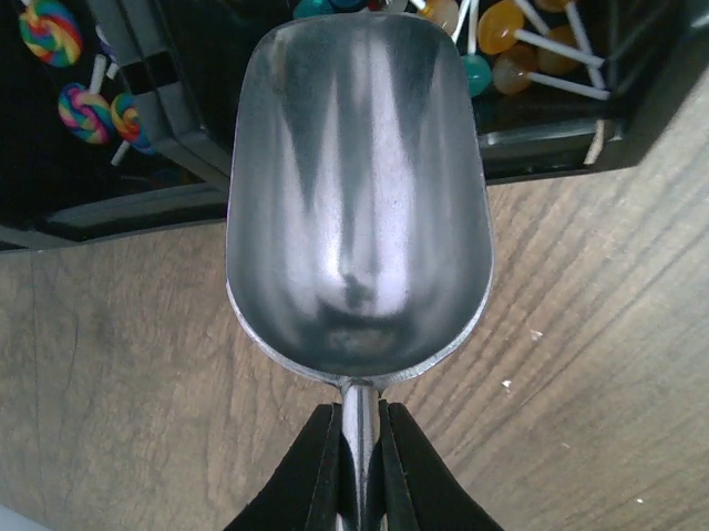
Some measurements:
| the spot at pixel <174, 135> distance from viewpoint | 109 mm |
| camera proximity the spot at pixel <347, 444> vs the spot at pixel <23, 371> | The spot at pixel <347, 444> |
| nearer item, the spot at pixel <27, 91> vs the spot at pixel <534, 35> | The spot at pixel <534, 35> |
